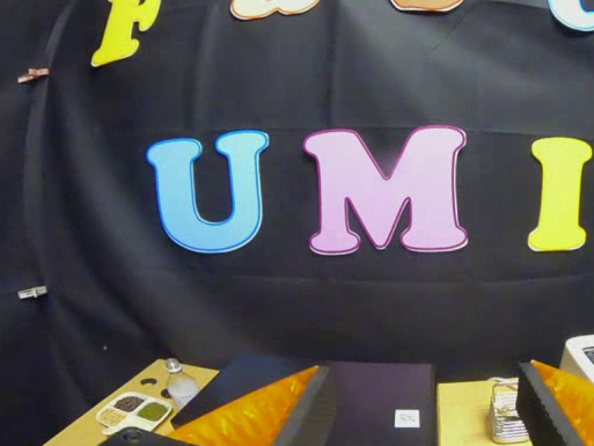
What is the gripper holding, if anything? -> Nothing
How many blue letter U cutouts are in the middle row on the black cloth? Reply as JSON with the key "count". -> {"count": 1}
How far apart, point to point, are the spot at pixel [378, 439] and the divided dish at pixel [134, 411], in inches? No need to be exact. Digits only. -> 23
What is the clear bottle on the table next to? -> The bottle is next to the white divided dish.
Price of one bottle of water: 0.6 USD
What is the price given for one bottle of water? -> 0.6 USD
